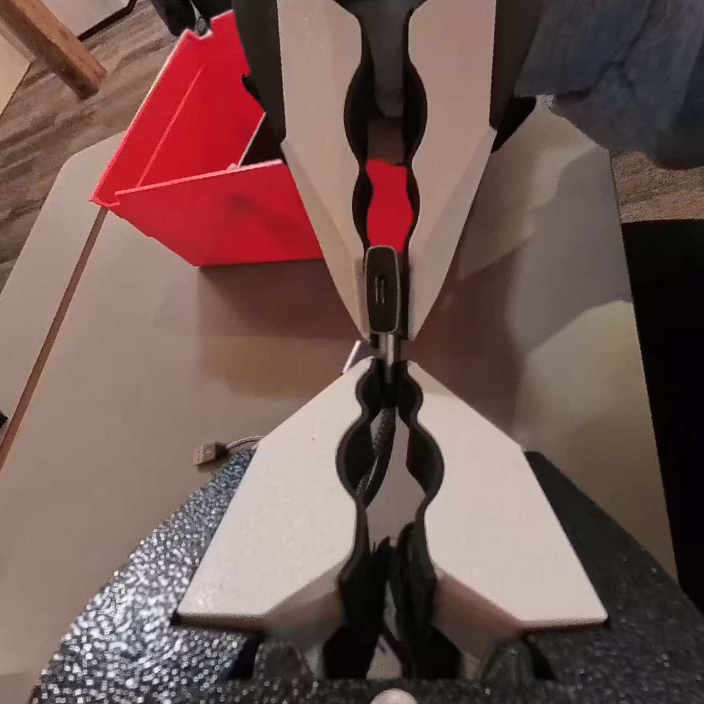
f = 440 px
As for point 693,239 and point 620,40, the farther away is point 693,239.
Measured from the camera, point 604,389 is 24 cm away.
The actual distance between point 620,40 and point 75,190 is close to 74 cm.
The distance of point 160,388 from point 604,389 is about 36 cm.
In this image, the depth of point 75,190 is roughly 73 cm.
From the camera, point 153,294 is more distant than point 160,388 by 8 cm.
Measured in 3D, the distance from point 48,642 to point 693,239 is 62 cm.
